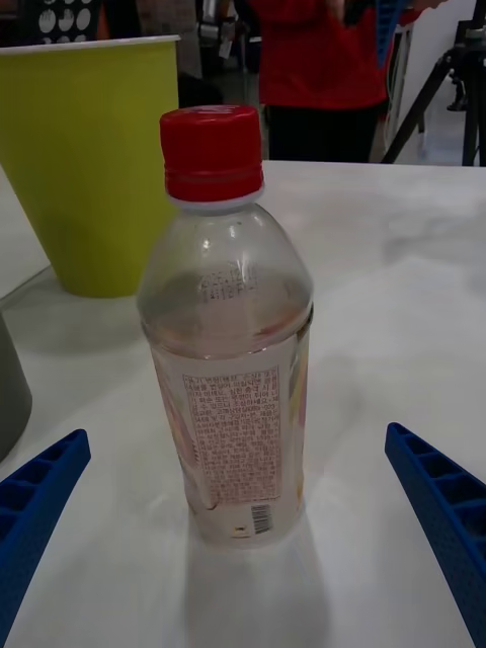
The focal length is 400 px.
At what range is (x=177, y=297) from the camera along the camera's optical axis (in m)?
0.130

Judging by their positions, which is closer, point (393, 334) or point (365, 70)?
point (393, 334)

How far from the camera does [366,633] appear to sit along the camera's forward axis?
0.182 metres

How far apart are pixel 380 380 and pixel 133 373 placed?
20.2 centimetres

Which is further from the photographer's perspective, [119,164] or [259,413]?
[119,164]

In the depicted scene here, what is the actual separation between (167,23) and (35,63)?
10.430 feet

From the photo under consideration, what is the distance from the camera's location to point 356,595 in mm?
195

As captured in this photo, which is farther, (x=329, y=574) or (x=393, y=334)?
(x=393, y=334)

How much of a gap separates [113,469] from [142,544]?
0.185 feet

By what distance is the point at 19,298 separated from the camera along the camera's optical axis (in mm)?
446

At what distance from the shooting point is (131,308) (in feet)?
1.371

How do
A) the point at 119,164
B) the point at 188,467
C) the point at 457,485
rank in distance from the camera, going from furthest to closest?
1. the point at 119,164
2. the point at 188,467
3. the point at 457,485

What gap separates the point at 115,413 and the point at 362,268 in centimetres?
30.5

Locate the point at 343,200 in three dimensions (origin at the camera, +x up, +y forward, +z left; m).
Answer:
(0.196, 0.623, -0.160)

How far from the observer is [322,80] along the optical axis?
1192mm

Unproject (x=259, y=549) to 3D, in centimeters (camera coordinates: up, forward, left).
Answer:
(-12.2, 21.6, -1.0)

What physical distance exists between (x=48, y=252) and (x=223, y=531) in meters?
0.346

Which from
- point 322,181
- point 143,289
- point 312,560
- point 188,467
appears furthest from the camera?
point 322,181

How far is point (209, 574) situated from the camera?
0.678ft

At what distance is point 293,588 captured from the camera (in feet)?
0.653

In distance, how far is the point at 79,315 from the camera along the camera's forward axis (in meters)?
0.413

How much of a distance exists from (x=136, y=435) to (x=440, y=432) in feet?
0.690

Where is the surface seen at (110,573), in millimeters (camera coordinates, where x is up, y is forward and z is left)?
(-132, 210, 70)
